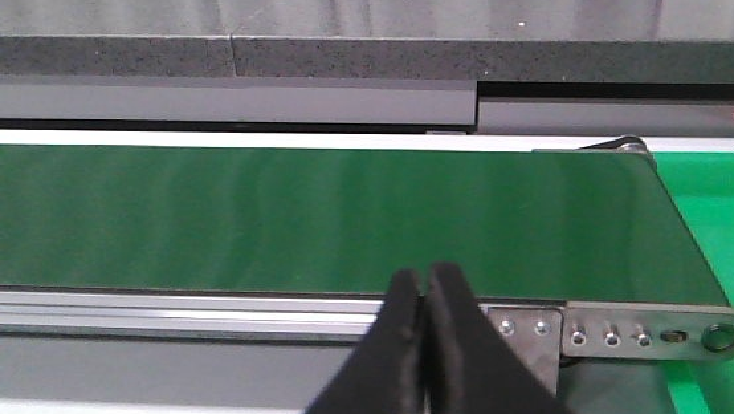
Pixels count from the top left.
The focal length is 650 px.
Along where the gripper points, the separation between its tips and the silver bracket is 15.1 centimetres.
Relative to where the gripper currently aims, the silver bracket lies 4.7 centimetres to the right and 11.7 centimetres down.
